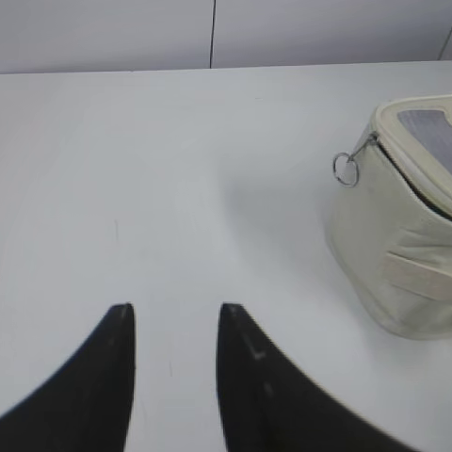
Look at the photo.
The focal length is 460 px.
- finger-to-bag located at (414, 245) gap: 0.27 m
